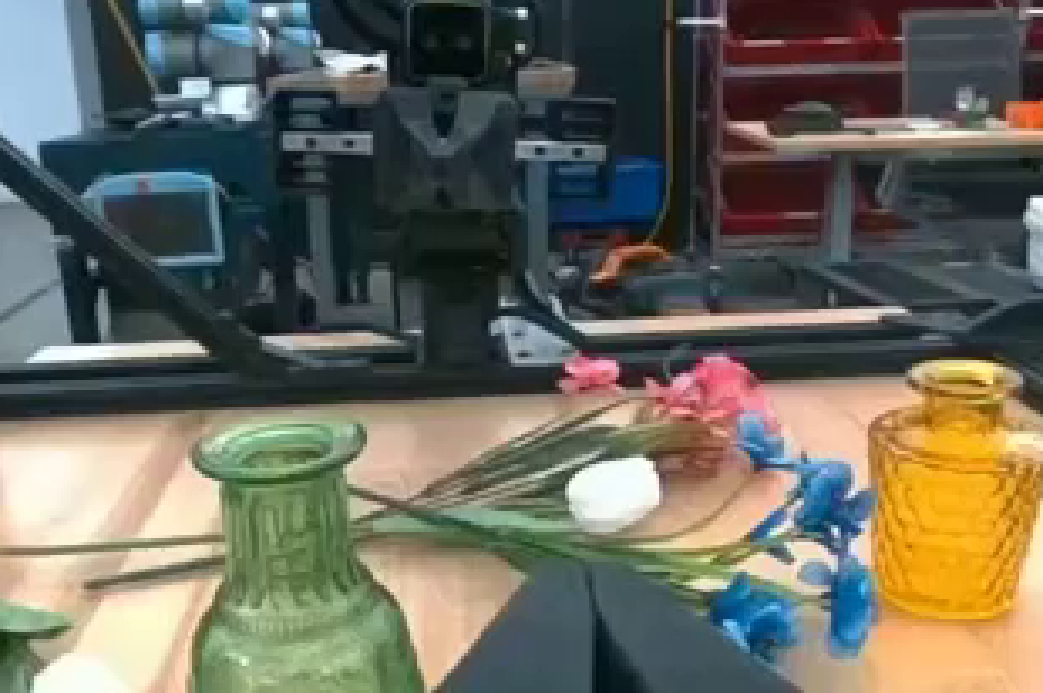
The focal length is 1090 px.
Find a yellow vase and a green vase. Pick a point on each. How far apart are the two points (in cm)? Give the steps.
Yellow vase: at (957, 455), depth ≈ 43.2 cm
Green vase: at (304, 677), depth ≈ 31.0 cm
Difference in the image plane ≈ 24.7 cm
Depth difference = 43.2 - 31.0 = 12.2 cm
Distance = √(difference in the image plane² + depth difference²) = √(24.7² + 12.2²) = 27.5 cm
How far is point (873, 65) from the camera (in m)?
3.887
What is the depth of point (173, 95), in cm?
281.0
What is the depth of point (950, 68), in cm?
359.2
